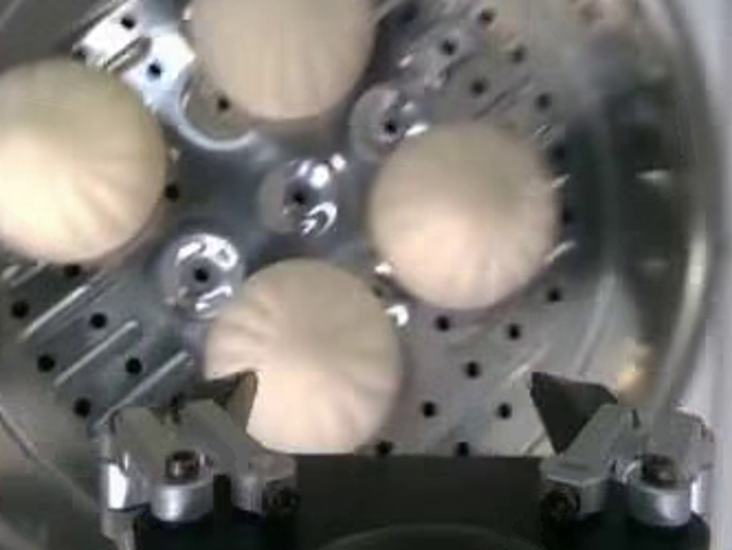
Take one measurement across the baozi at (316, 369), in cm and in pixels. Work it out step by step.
Real size ~ 7.2 cm
Edge pixels: (249, 281), (370, 440)
Size in pixels = sqrt((370 - 249)**2 + (440 - 281)**2) = 200 px
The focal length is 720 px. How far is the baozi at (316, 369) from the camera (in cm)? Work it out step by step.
Distance = focal length * real size / size in pixels = 720 * 7.2 / 200 = 25.9 cm
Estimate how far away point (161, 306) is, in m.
0.293
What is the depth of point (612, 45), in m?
0.273
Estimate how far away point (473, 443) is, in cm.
30.3
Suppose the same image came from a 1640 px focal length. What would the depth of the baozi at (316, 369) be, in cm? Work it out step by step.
Distance = focal length * real size / size in pixels = 1640 * 7.2 / 200 = 59.0 cm
